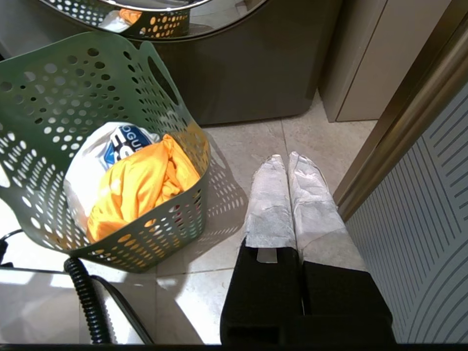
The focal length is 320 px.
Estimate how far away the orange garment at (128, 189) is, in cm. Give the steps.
Real span ≈ 20.9 cm
Endpoints: (91, 211), (186, 156)
Apparent span = √((186 - 91)² + (211 - 156)²) = 110 px
Depth = focal length × real span / apparent span = 320 × 20.9 / 110 = 60.8 cm
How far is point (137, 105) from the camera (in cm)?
70.3
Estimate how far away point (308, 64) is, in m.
0.710
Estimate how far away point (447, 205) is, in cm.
30.3
